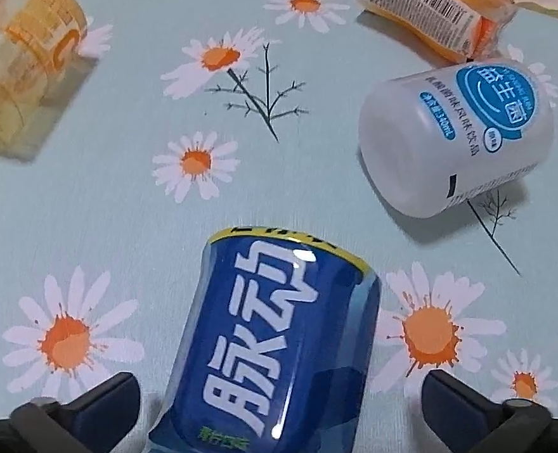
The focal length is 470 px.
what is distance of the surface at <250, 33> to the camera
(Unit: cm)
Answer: Its depth is about 26.7 cm.
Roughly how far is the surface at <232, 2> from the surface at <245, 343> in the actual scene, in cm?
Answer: My estimate is 23.6 cm.
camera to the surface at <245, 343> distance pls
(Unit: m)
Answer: Looks like 0.125 m.
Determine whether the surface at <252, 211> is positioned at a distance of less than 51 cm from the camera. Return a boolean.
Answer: true
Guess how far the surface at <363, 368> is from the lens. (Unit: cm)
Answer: It's roughly 14.1 cm from the lens.
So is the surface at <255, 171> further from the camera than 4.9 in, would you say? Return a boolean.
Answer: true
